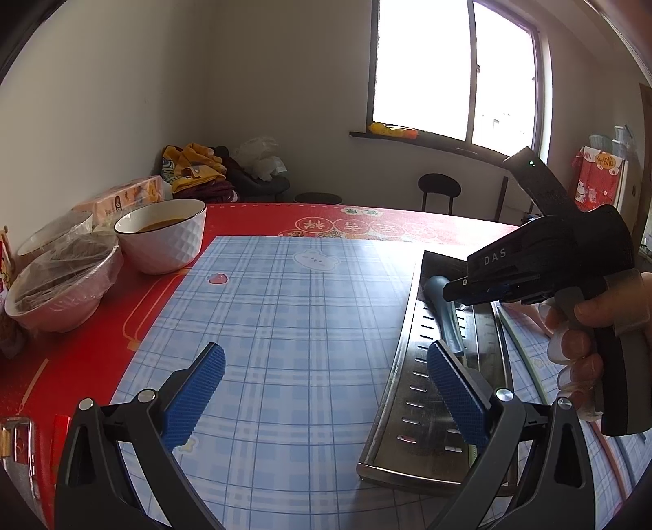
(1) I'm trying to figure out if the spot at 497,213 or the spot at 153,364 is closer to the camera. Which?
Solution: the spot at 153,364
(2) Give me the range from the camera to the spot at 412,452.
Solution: around 12.9 centimetres
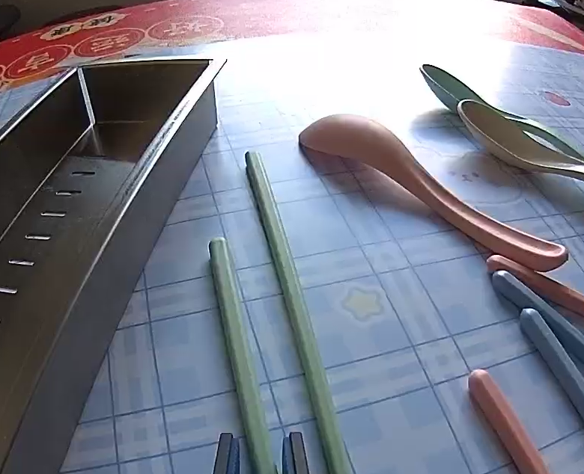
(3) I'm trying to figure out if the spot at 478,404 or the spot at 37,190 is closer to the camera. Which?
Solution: the spot at 478,404
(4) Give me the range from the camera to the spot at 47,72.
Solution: around 35.0 centimetres
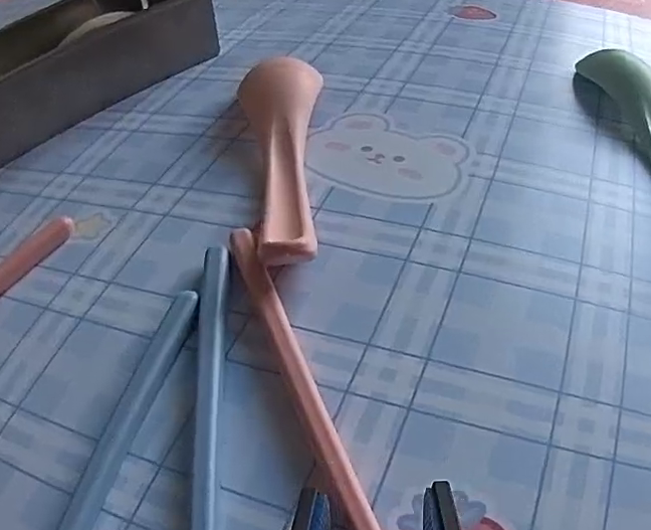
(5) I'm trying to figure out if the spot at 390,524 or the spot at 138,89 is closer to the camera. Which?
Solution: the spot at 390,524
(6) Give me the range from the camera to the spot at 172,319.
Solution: around 16.5 centimetres
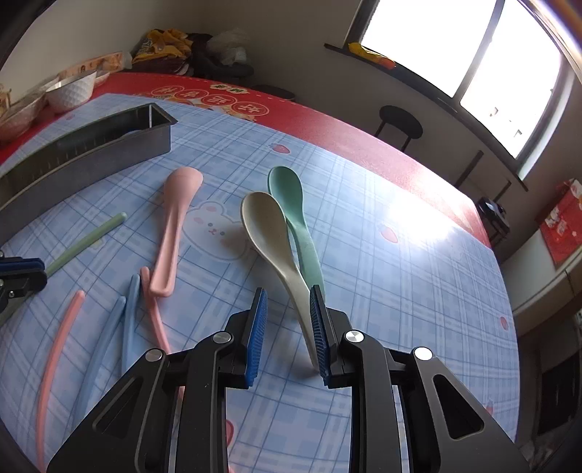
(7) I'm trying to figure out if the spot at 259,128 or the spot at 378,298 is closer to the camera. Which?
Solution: the spot at 378,298
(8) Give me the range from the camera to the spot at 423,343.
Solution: around 16.4 centimetres
